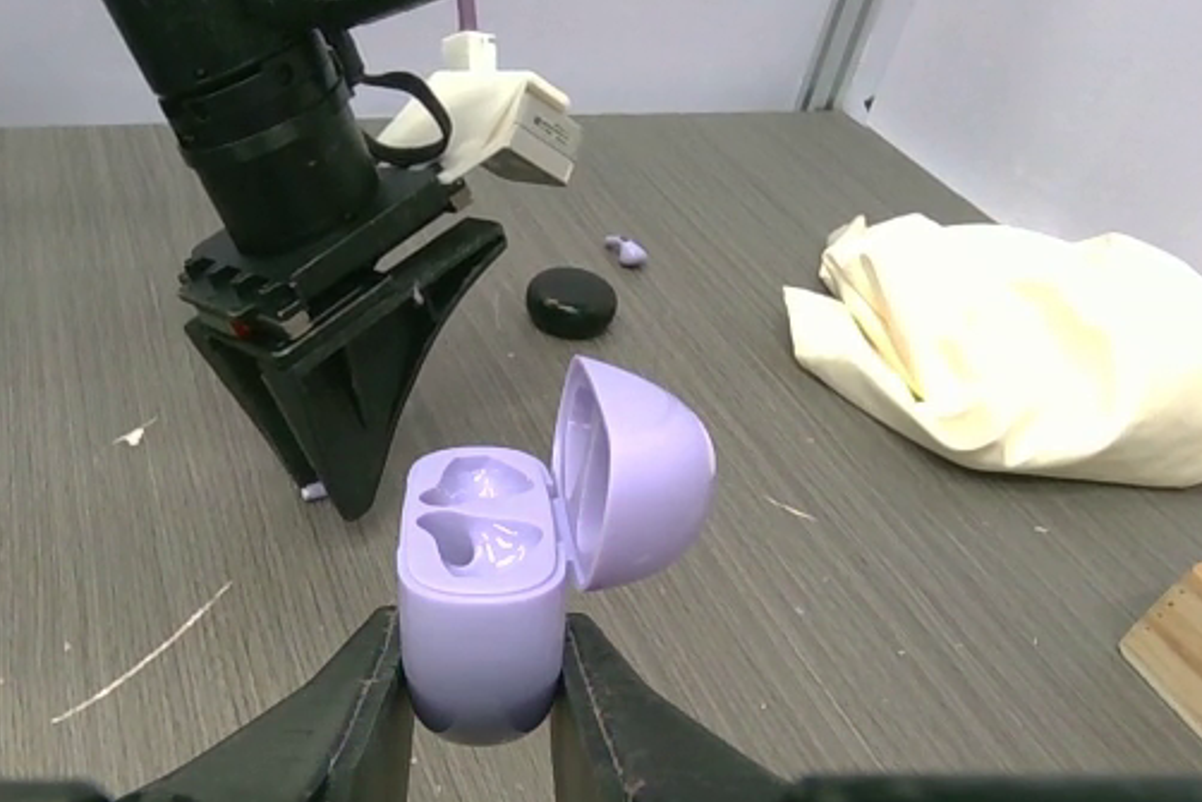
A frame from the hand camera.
Give the 3D distance separating the small black cap at [573, 302] and the lilac earbud at [633, 257].
(1) 15.3 cm
(2) 5.0 cm
(3) 8.7 cm
-> 3
What does the small black cap measure across?
(1) 2.5 cm
(2) 1.3 cm
(3) 4.7 cm
(4) 8.9 cm
-> 3
Would you say the small black cap or the lilac charging case is farther from the camera?
(1) the lilac charging case
(2) the small black cap
-> 2
please estimate depth for the lilac earbud at [633, 257]
(1) 90.0 cm
(2) 55.4 cm
-> 2
